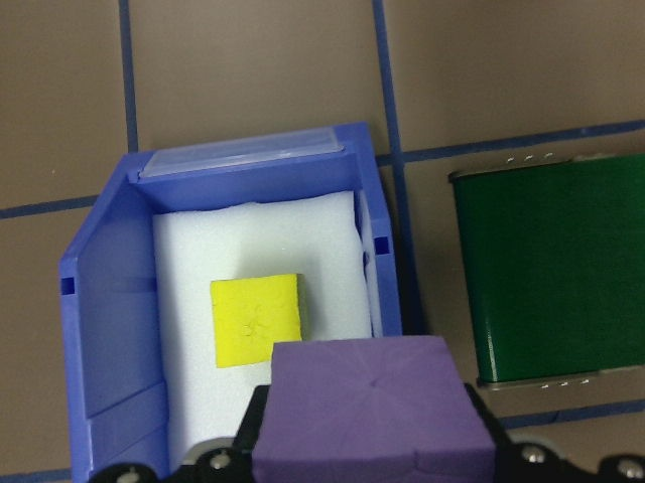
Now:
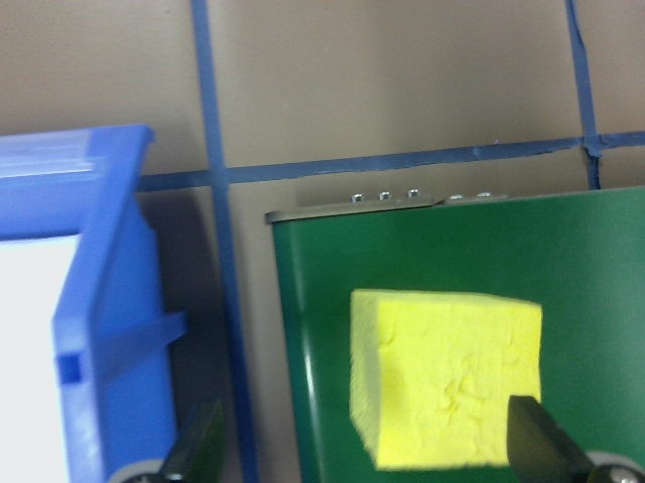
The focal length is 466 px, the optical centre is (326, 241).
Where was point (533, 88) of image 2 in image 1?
[625, 82]
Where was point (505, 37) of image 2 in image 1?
[601, 47]
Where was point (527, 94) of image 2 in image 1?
[620, 87]
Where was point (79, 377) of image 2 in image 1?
[387, 250]
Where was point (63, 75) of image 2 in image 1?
[288, 95]
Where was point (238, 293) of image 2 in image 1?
[413, 239]
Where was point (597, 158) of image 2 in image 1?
out of view
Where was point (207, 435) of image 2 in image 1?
on the gripper
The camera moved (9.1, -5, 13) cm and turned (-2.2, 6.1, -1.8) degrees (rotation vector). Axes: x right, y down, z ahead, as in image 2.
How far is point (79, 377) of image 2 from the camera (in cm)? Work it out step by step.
Match in image 1: (387, 250)
Lens distortion: small
Corrected for the turn = (387, 250) rotated by (2.2, -6.1, 1.8) degrees = (337, 233)
Shift in x = 337 - 79 = 258 px
Pixels from centre = 337 - 326 = 11 px
Depth = (focal length * move right - pixels from centre * move ahead) / shift = (466 * 9.1 - 11 * 13) / 258 = (4240.6 - 143) / 258 = 4097.6 / 258 = 15.9 cm
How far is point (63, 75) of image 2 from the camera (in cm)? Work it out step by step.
Match in image 1: (288, 95)
Lens distortion: small
Corrected for the turn = (288, 95) rotated by (2.2, -6.1, 1.8) degrees = (242, 71)
Shift in x = 242 - 63 = 179 px
Pixels from centre = 242 - 326 = -84 px
Depth = (focal length * move right - pixels from centre * move ahead) / shift = (466 * 9.1 - (-84) * 13) / 179 = (4240.6 - (-1092)) / 179 = 5332.6 / 179 = 29.8 cm
